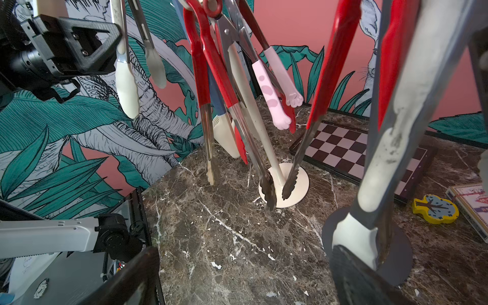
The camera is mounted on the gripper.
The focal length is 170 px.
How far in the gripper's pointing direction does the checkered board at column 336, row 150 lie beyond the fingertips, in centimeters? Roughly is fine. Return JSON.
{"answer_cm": 35}
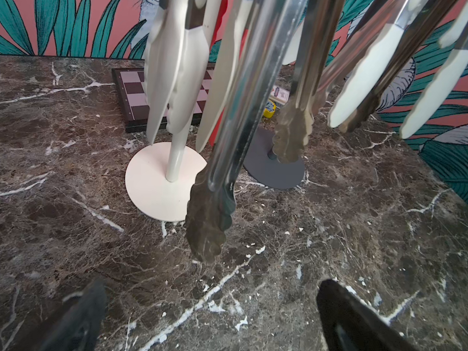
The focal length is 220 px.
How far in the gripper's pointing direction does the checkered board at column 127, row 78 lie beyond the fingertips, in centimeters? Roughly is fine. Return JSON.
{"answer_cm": 39}
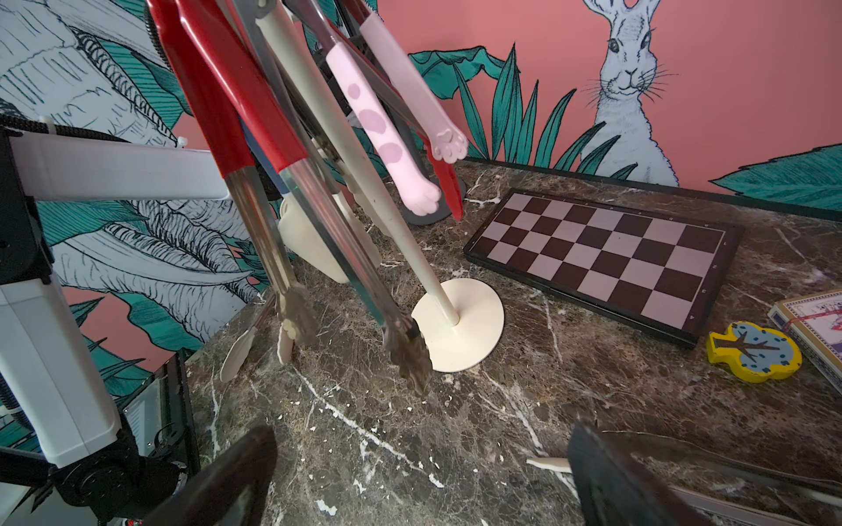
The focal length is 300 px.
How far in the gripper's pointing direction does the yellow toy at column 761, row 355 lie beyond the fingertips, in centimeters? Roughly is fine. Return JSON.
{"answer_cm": 14}
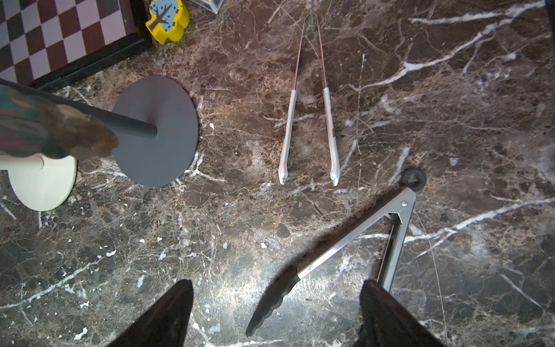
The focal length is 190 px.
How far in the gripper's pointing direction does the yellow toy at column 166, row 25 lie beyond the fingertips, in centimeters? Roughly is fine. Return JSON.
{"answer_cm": 24}
